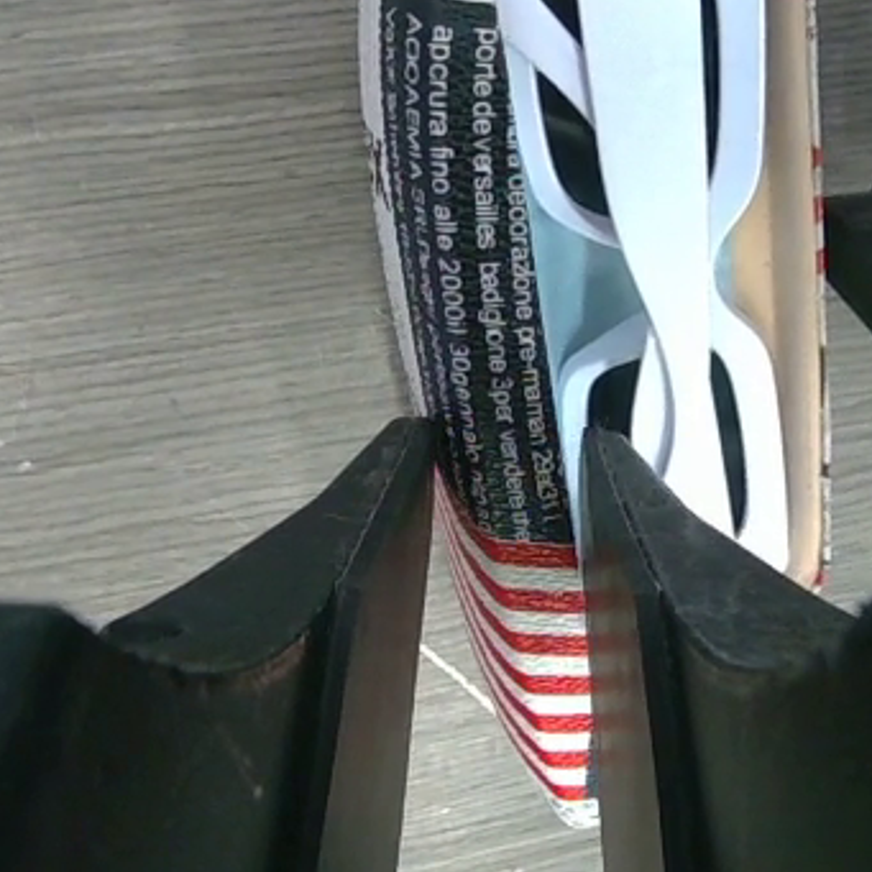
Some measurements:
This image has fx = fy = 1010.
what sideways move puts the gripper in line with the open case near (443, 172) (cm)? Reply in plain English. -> The off-center distance of the open case near (443, 172) from the gripper centerline is 0.8 cm to the left.
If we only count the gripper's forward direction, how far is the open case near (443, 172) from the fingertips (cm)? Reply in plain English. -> Along the tool axis, the open case near (443, 172) sits beyond the tool tip by 2.2 cm.
